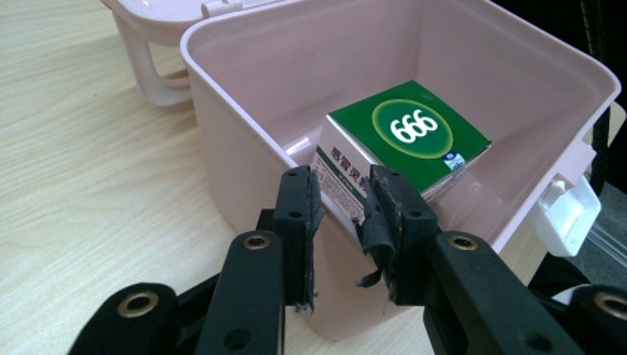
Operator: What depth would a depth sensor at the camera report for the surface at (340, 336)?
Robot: 178 mm
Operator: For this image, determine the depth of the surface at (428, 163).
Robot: 197 mm
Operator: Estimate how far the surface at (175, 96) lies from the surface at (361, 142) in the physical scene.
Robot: 165 mm
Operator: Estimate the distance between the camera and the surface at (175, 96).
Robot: 264 mm
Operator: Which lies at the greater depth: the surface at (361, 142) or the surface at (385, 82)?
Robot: The surface at (385, 82)
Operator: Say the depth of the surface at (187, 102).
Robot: 294 mm
